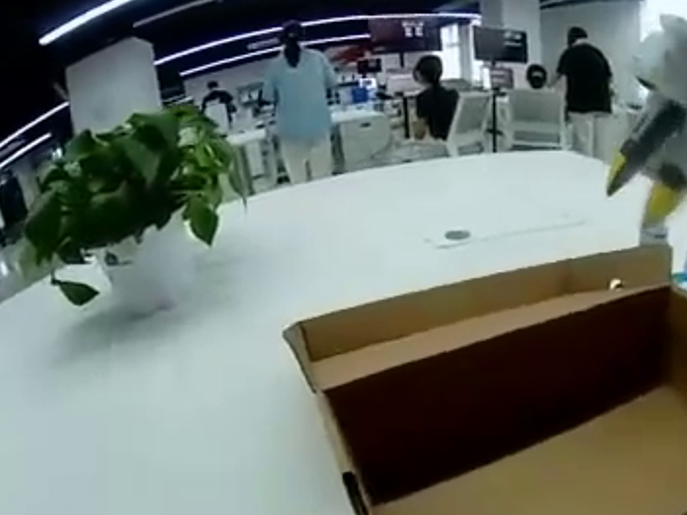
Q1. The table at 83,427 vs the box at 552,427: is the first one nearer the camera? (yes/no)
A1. no

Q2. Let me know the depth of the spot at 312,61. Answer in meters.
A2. The depth is 2.58 m.

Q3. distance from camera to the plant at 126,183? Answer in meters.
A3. Looks like 0.46 m.

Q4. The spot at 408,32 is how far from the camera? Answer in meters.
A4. Roughly 2.97 m.

